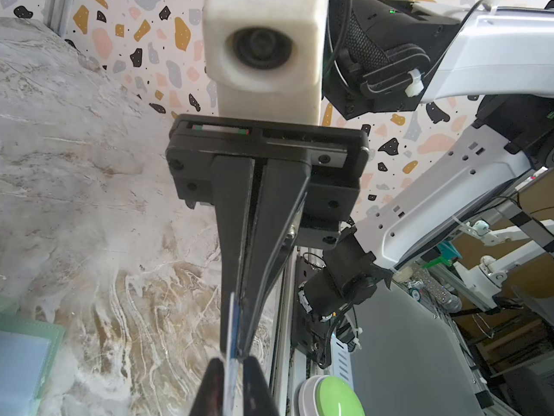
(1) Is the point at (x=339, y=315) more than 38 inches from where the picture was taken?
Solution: no
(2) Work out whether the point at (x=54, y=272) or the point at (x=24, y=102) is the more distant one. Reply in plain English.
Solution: Farther: the point at (x=24, y=102)
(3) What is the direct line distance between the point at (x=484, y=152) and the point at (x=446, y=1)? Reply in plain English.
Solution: Around 15.6 inches.
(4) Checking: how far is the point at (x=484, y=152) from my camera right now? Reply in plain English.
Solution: Close to 14.8 inches.
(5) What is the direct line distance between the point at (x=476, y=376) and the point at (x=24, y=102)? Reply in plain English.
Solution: My estimate is 42.6 inches.
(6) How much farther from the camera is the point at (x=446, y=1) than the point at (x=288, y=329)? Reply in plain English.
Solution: by 6.4 inches
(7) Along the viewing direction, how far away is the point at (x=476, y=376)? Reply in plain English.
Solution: That's 30.8 inches.
